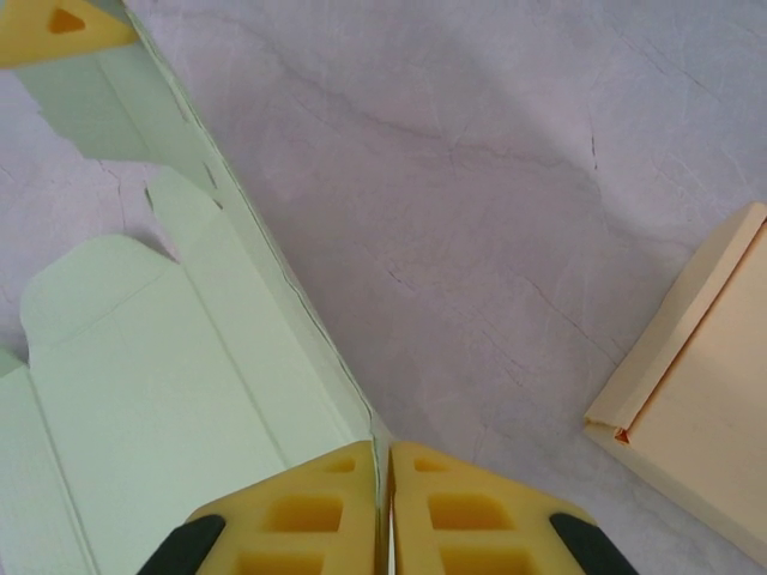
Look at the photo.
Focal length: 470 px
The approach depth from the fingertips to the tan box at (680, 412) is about 5.5cm.
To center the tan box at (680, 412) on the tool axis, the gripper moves 10.0cm right and 3.4cm down.
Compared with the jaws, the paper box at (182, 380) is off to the left.
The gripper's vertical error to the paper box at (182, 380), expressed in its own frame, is 7.1cm down.
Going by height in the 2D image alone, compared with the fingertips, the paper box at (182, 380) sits higher.
